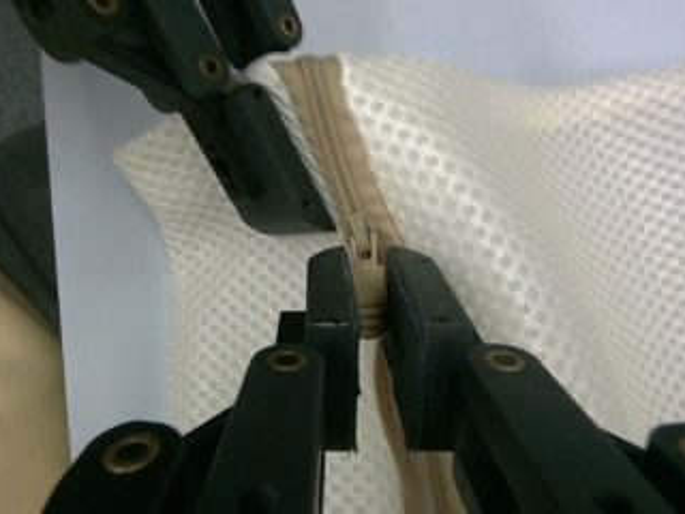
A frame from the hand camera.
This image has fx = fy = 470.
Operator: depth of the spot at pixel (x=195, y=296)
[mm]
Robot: 148
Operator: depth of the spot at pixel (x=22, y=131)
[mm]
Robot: 252
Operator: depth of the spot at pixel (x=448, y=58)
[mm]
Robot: 174
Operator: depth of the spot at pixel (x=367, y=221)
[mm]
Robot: 91
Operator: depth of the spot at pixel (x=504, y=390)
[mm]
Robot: 61
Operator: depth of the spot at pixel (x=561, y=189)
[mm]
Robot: 154
